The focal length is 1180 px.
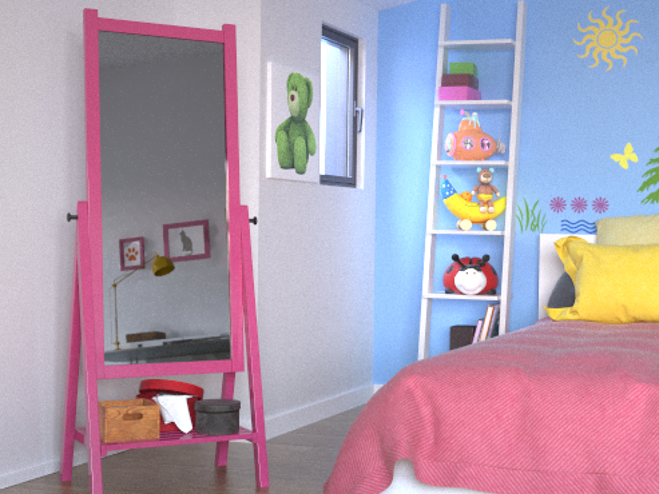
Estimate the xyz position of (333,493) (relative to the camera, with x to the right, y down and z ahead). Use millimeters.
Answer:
(12, 686, 3304)

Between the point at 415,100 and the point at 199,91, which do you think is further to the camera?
the point at 415,100

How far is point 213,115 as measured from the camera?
3.92 metres

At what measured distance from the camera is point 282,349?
15.5 feet

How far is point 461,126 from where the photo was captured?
17.1 ft

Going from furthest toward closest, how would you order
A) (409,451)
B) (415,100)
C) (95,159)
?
(415,100), (95,159), (409,451)

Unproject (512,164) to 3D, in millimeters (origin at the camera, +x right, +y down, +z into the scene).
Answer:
(804, -362, 5159)

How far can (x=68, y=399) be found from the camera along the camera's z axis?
3.82 m

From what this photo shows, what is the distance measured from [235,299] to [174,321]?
21cm

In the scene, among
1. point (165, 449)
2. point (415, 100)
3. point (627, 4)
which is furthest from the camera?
point (415, 100)

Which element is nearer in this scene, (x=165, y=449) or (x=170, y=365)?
(x=170, y=365)

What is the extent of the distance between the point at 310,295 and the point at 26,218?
1438mm

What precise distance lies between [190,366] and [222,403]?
16 centimetres

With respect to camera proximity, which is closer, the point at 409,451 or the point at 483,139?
the point at 409,451

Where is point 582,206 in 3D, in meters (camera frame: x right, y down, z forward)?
(1.13, -0.18, 5.23)

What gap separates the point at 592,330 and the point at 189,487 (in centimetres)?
156

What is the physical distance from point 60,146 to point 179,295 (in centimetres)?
66

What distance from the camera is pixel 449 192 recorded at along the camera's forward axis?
5.17 metres

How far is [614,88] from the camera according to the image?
204 inches

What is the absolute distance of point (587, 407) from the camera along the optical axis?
3.10m

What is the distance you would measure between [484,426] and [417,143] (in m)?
2.56

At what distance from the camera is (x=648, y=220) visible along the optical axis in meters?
4.88

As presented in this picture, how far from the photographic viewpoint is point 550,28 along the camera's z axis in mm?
5286
